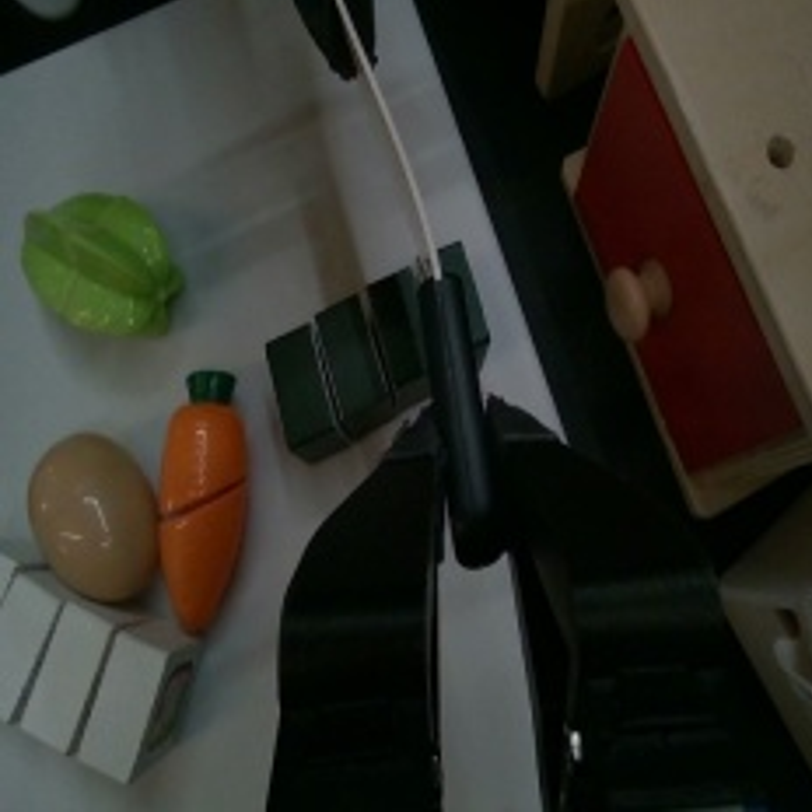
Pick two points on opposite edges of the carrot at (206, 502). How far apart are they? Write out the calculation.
True size ≈ 3.5 cm
Edge pixels: (159, 502), (246, 502)
Size in the image = 246 − 159 = 87 px
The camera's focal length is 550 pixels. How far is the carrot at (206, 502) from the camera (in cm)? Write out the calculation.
Distance = focal length × true size ÷ size in the image = 550 × 3.5 ÷ 87 = 22.1 cm
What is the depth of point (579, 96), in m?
0.30
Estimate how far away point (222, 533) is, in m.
0.23
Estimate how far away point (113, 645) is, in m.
0.21
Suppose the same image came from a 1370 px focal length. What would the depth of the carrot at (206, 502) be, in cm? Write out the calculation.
Distance = focal length × true size ÷ size in the image = 1370 × 3.5 ÷ 87 = 55.1 cm
